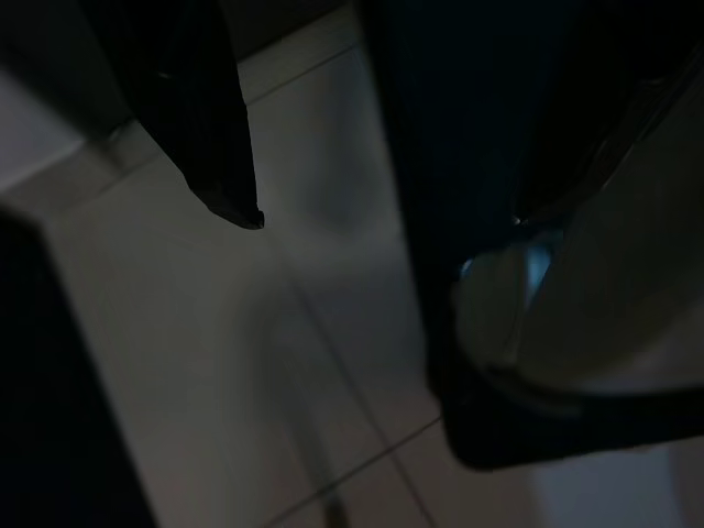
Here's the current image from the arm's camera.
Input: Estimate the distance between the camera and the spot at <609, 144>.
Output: 0.076 m.
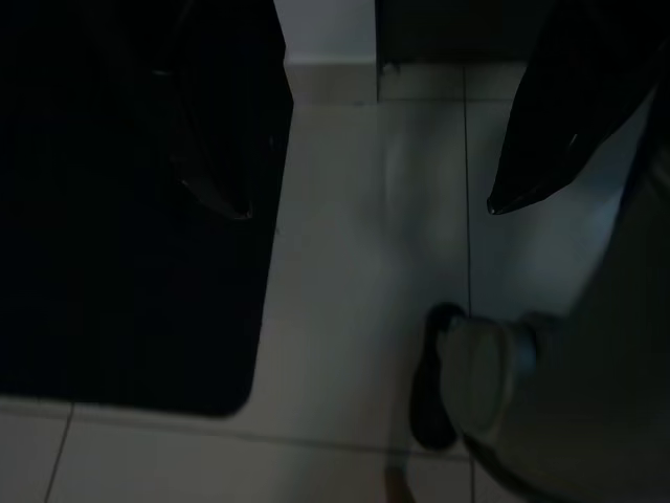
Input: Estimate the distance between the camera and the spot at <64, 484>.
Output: 0.577 m.
